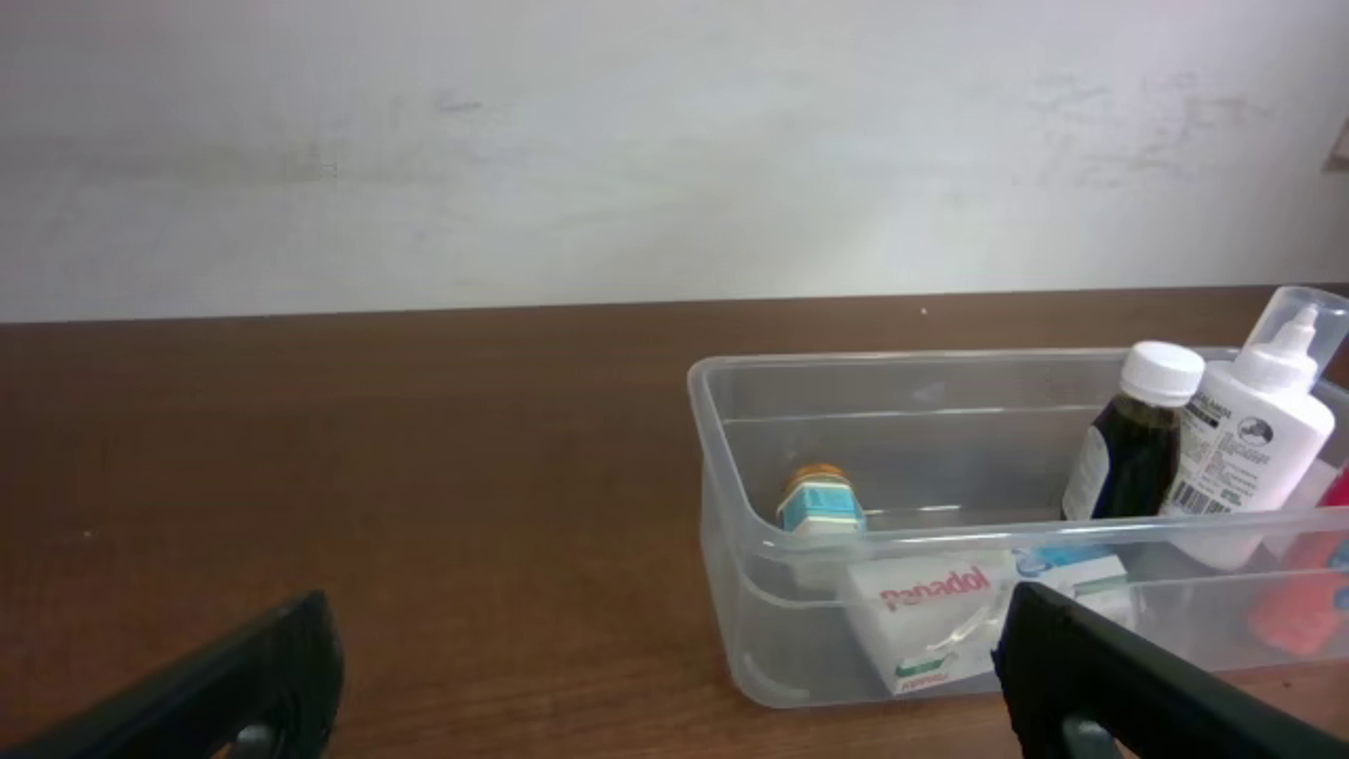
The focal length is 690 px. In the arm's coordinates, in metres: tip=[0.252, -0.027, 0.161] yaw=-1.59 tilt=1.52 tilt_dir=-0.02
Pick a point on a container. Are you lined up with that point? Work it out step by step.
Container: at (949, 429)
Going straight down, the gripper lands: below the picture
Error right in the picture ≈ 0.146 m
Error up in the picture ≈ 0.230 m
Picture right, in the arm's axes = (cos(yaw), sin(yaw)) = (cos(-1.59), sin(-1.59)) = (-0.019, -1.000)
Picture up, in the arm's axes = (-sin(yaw), cos(yaw)) = (1.000, -0.019)
Move = error right × picture right + error up × picture up = 0.146 × (-0.019, -1.000) + 0.230 × (1.000, -0.019) = (0.227, -0.150) m
Goal = tip + move = (0.252, -0.027) + (0.227, -0.150) = (0.479, -0.177) m
Distance to move = √(0.227² + (-0.150)²) = 0.272 m
Lined up (within 0.02 m)? 0.272 ≥ 0.02, so no
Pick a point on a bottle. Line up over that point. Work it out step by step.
Bottle: at (1122, 477)
Going straight down, the gripper lands: below the picture
Error right in the picture ≈ 0.221 m
Error up in the picture ≈ 0.199 m
Picture right, in the arm's axes = (cos(yaw), sin(yaw)) = (cos(-1.59), sin(-1.59)) = (-0.019, -1.000)
Picture up, in the arm's axes = (-sin(yaw), cos(yaw)) = (1.000, -0.019)
Move = error right × picture right + error up × picture up = 0.221 × (-0.019, -1.000) + 0.199 × (1.000, -0.019) = (0.195, -0.225) m
Goal = tip + move = (0.252, -0.027) + (0.195, -0.225) = (0.447, -0.252) m
Distance to move = √(0.195² + (-0.225)²) = 0.298 m
Lined up before the move (within 0.02 m)? 0.298 ≥ 0.02, so no
